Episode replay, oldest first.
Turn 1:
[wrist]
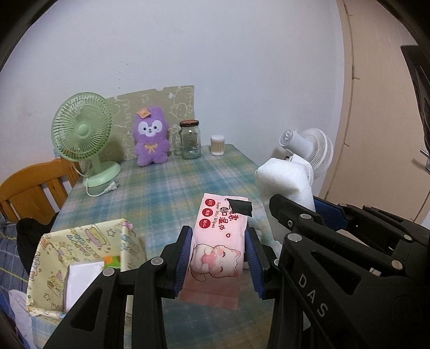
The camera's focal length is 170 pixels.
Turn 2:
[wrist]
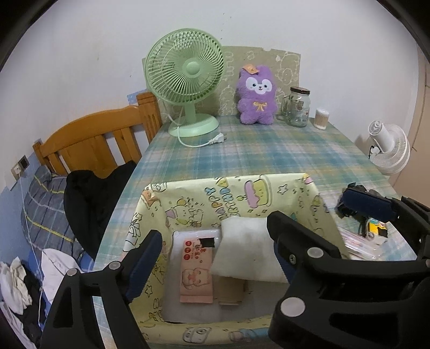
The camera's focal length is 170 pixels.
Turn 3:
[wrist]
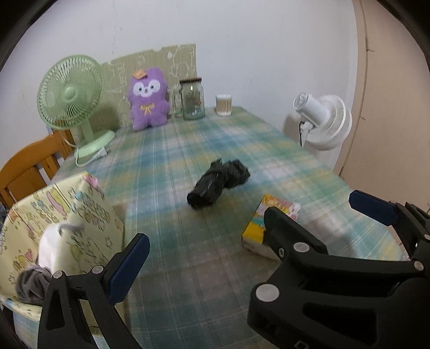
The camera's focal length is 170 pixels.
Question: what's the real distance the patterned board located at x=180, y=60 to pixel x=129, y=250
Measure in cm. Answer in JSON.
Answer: {"estimate_cm": 62.8}

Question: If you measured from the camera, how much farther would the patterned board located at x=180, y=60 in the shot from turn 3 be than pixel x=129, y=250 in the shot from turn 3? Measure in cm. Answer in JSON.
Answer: {"estimate_cm": 37.2}

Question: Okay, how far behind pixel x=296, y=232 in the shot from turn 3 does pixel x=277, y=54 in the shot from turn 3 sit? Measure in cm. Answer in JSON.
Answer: {"estimate_cm": 44.1}

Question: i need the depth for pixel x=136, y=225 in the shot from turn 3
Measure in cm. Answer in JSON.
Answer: {"estimate_cm": 20.6}

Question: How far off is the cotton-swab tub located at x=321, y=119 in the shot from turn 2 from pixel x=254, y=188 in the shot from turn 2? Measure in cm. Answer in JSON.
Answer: {"estimate_cm": 52.7}

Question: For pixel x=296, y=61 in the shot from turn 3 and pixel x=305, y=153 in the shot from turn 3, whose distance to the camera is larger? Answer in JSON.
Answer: {"estimate": "pixel x=296, y=61 in the shot from turn 3"}

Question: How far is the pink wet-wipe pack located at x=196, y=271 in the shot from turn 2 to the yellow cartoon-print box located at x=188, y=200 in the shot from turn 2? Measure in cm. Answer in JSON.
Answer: {"estimate_cm": 8.8}

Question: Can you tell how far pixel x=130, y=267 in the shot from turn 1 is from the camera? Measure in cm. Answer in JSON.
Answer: {"estimate_cm": 16.6}

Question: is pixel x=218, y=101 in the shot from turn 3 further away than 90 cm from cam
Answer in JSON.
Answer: {"estimate": false}

